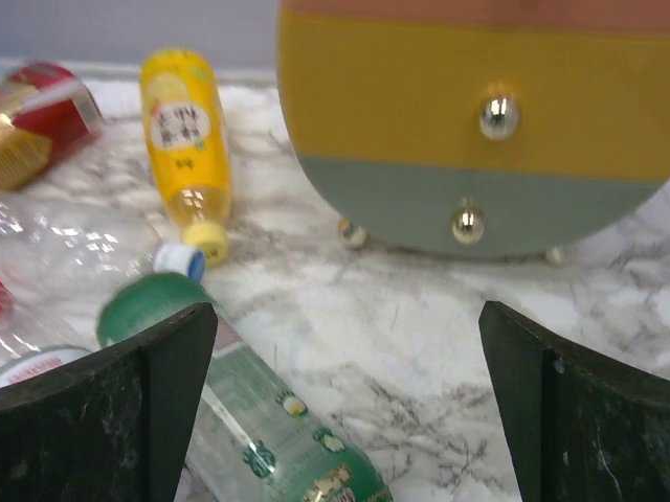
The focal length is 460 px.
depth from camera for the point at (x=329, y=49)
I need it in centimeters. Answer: 22.3 centimeters
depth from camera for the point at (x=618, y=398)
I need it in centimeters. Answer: 6.7 centimeters
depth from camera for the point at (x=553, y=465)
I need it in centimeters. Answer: 9.0 centimeters
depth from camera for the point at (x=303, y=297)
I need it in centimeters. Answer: 32.1 centimeters
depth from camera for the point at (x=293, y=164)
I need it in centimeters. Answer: 41.9 centimeters
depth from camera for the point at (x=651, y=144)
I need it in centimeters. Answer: 22.9 centimeters
